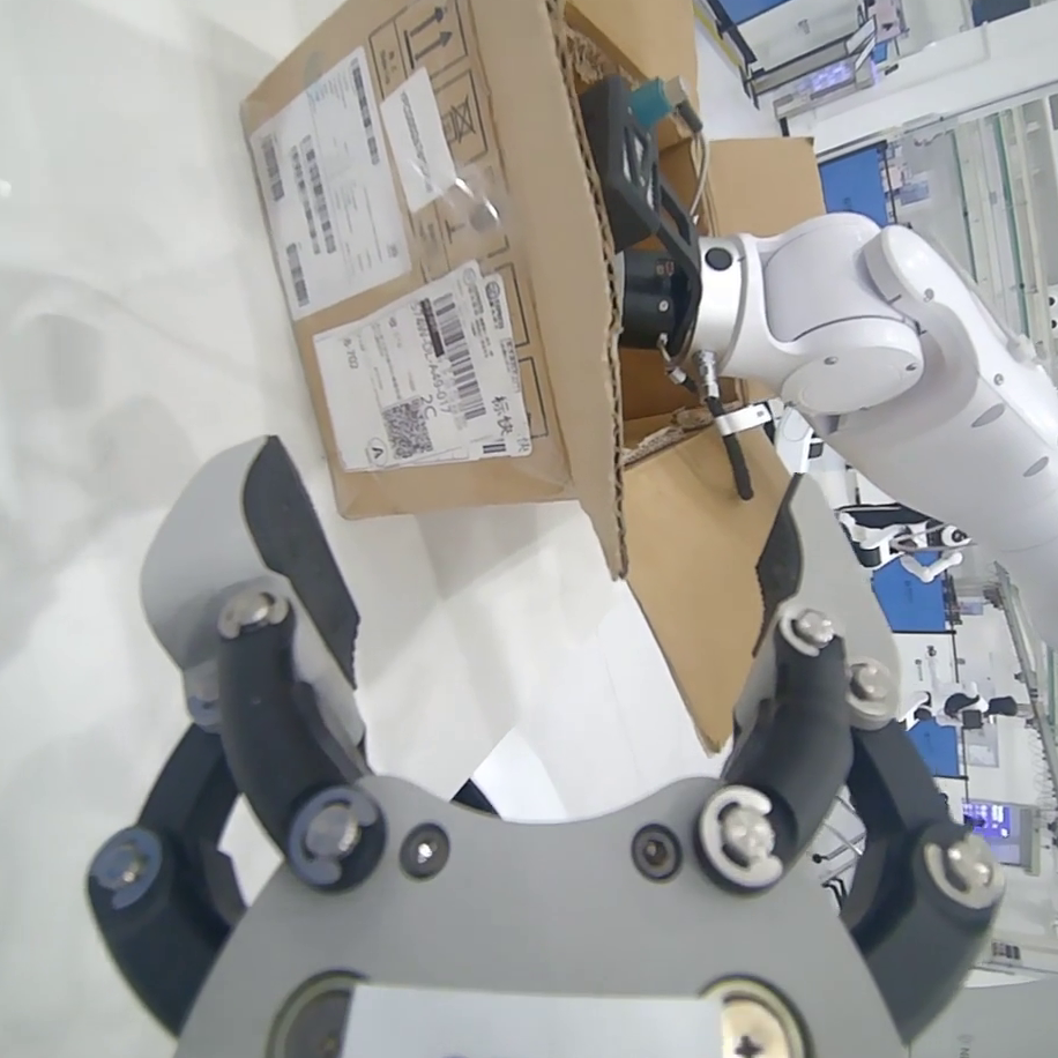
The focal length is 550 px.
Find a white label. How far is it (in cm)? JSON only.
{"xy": [418, 380], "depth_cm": 25.6}
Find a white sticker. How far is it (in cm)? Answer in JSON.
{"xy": [321, 159], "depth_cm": 25.9}
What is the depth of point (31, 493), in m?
0.203
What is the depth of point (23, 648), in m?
0.195
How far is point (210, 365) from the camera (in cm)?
26.5
